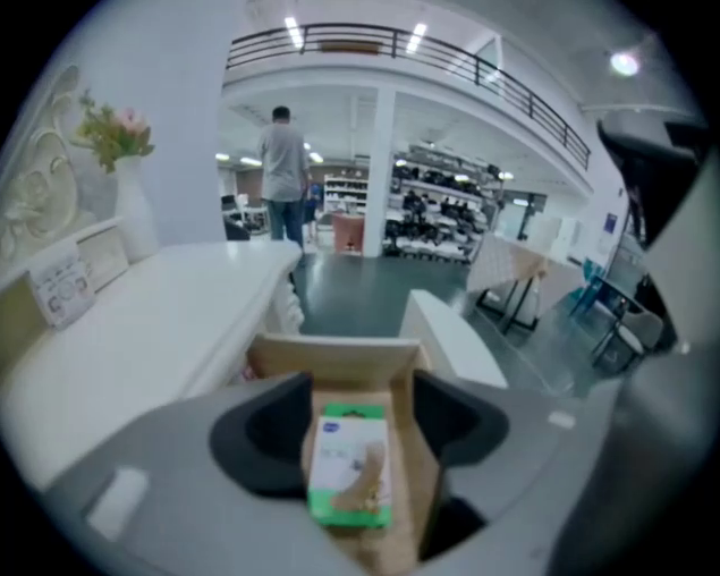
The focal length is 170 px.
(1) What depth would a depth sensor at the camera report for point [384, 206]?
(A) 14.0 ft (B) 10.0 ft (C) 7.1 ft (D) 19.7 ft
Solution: C
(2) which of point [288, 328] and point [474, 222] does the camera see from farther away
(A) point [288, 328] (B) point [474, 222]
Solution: B
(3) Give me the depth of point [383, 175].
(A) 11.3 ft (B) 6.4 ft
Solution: B
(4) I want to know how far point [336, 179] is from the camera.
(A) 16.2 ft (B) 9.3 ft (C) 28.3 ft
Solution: A
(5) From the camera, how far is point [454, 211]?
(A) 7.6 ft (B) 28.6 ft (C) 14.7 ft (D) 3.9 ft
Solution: A
